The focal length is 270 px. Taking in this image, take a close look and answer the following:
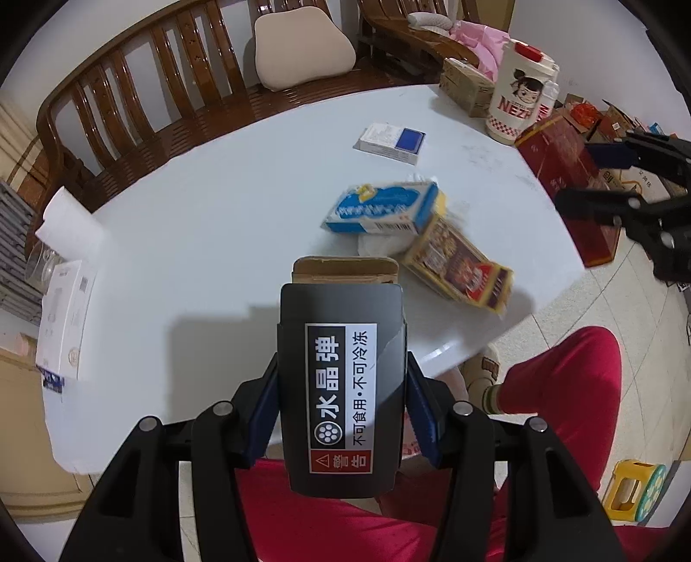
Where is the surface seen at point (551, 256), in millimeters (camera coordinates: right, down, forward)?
(278, -45, 272)

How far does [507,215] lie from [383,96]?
1.078 feet

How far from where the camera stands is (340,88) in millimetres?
815

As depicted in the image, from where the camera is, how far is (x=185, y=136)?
0.779 metres

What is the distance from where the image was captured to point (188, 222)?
313mm

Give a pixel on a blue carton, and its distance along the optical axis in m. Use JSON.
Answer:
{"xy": [385, 208], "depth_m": 0.233}

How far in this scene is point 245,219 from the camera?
307 mm

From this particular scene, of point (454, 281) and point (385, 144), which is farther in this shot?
point (385, 144)

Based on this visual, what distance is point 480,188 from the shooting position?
1.020ft

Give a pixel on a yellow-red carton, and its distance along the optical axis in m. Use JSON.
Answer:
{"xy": [462, 267], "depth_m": 0.239}

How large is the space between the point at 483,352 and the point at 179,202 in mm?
799

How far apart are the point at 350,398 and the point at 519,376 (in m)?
0.565

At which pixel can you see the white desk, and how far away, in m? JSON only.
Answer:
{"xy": [216, 216], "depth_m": 0.312}

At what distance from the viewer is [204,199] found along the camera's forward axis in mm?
327

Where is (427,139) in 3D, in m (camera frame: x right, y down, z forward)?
(0.131, -0.235, 0.351)

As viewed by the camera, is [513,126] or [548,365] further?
[548,365]

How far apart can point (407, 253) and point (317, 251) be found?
0.097 meters

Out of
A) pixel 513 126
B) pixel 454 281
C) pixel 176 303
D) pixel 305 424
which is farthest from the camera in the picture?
pixel 513 126

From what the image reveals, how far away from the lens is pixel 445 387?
9.0cm

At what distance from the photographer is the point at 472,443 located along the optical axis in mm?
59
